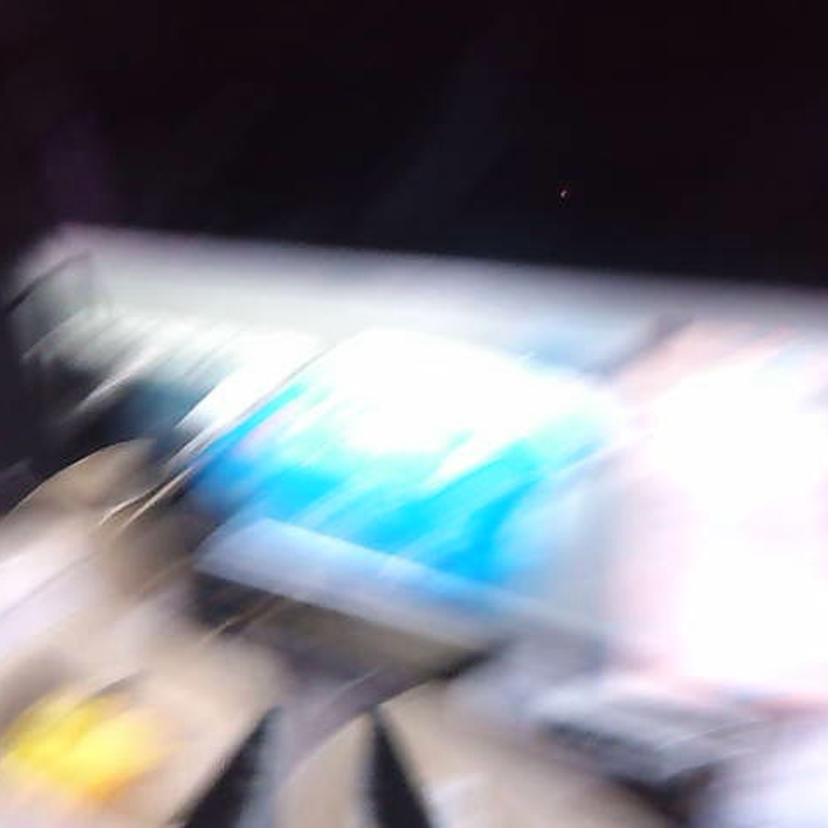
Query: how do i move the hand so it points straight at the yellow blob at (x=73, y=751), left/right and up/down
I need it in cm.
Result: 19.1 left, 33.6 down
Query: Measured only along the gripper's pointing direction, how far away from the fingertips is the yellow blob at (x=73, y=751)? I need it in cm.
Result: 22.8
